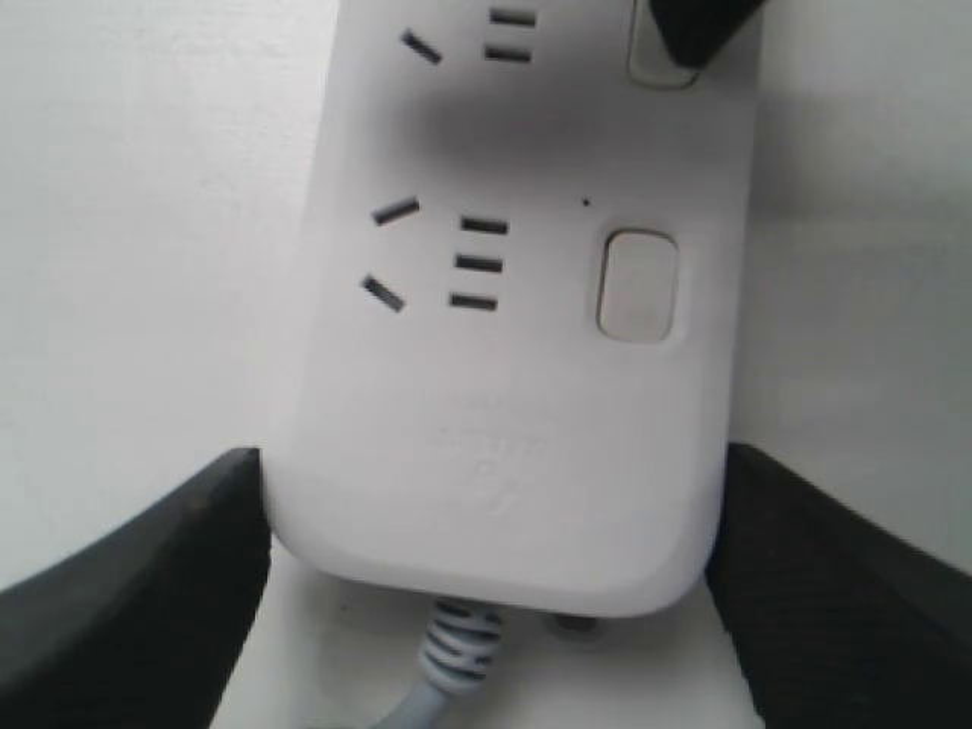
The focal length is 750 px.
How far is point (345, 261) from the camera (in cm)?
10.9
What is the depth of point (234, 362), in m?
0.145
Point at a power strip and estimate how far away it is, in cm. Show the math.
Pixel: (504, 426)
Edges: (305, 262), (735, 327)
Span in the image = √((735 − 305)² + (327 − 262)²) = 435 px
Real span ≈ 6.4 cm
Depth = focal length × real span / span in the image = 750 × 6.4 / 435 = 11.0 cm
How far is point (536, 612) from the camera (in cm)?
13.5
